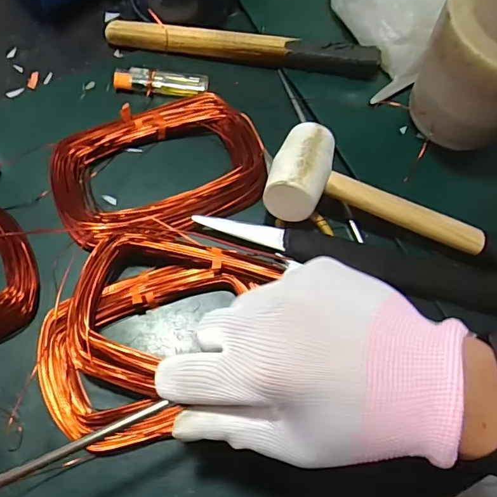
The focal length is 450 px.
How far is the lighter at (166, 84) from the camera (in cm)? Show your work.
Opposite edges: (112, 77), (208, 89)
True size ≈ 8.9 cm
Size in pixels = √((208 - 112)² + (89 - 77)²) = 97 px
Depth = focal length × true size / size in pixels = 450 × 8.9 / 97 = 41.3 cm
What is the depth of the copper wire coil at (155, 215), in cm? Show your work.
Opposite edges: (50, 189), (264, 147)
True size ≈ 18.5 cm
Size in pixels = √((264 - 50)² + (189 - 147)²) = 218 px
Depth = focal length × true size / size in pixels = 450 × 18.5 / 218 = 38.2 cm
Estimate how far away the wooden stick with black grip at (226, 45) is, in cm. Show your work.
Opposite edges: (104, 30), (380, 65)
True size ≈ 26.4 cm
Size in pixels = √((380 - 104)² + (65 - 30)²) = 278 px
Depth = focal length × true size / size in pixels = 450 × 26.4 / 278 = 42.7 cm
